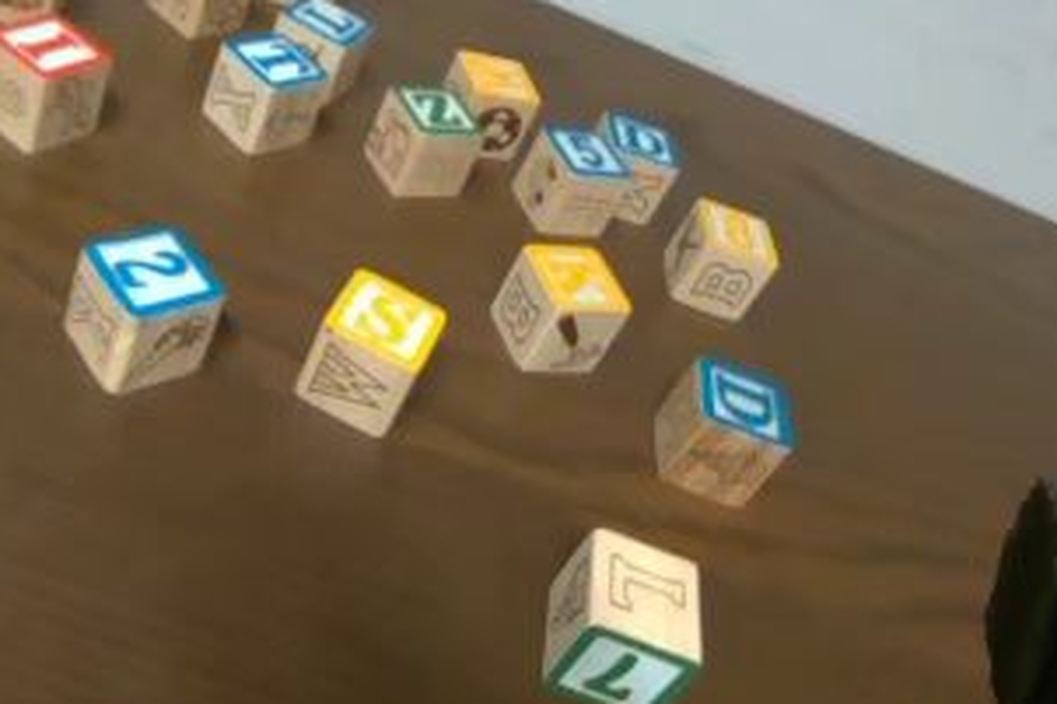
Which direction, right or left from the camera's perspective, does the pale-sided cube at (x=624, y=635) travel if someone pushes it directly away from the yellow-faced cube at (x=383, y=327)? Return JSON.

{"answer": "right"}

If a banner gradually covered the image from the top down, which of the pale-sided cube at (x=624, y=635) or the yellow-faced cube at (x=383, y=327) would be hidden first? Return JSON.

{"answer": "the yellow-faced cube"}

Cropping steadily from the left border, which object starts losing pixels first: the yellow-faced cube at (x=383, y=327) or the pale-sided cube at (x=624, y=635)? Return JSON.

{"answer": "the yellow-faced cube"}

